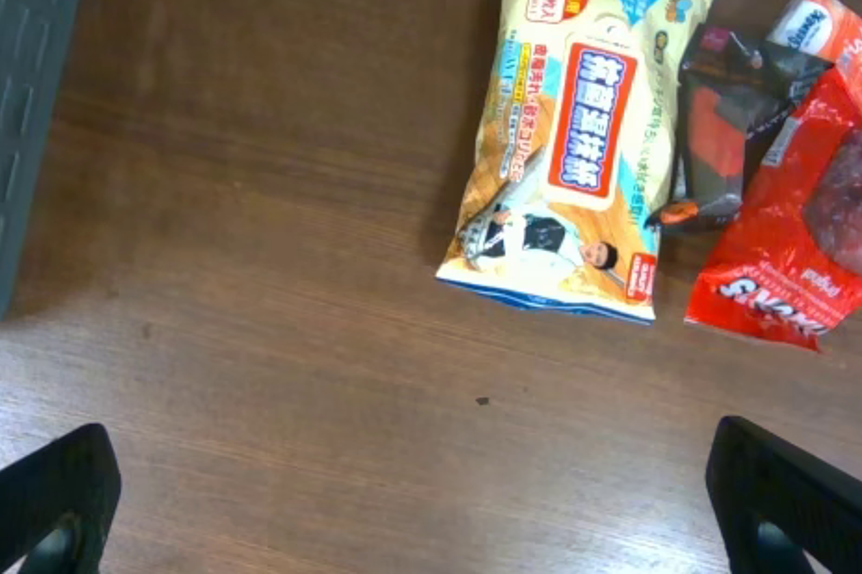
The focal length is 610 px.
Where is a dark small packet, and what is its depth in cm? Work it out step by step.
Position in the image: (747, 78)
Opposite edges: (709, 228), (763, 41)
Span in pixels = sqrt((763 - 709)**2 + (228 - 41)**2) = 195 px
Physical span ~ 11.9 cm
Distance = focal length * physical span / span in pixels = 610 * 11.9 / 195 = 37.2 cm
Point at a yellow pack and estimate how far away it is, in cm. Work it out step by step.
Position in the image: (554, 249)
Opposite edges: (486, 102), (672, 141)
Span in pixels = sqrt((672 - 486)**2 + (141 - 102)**2) = 190 px
Physical span ~ 11.6 cm
Distance = focal length * physical span / span in pixels = 610 * 11.6 / 190 = 37.2 cm
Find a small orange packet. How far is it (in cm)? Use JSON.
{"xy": [822, 28], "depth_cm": 35.7}
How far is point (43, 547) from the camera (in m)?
0.081
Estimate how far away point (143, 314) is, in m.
0.377
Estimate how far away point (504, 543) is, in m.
0.385
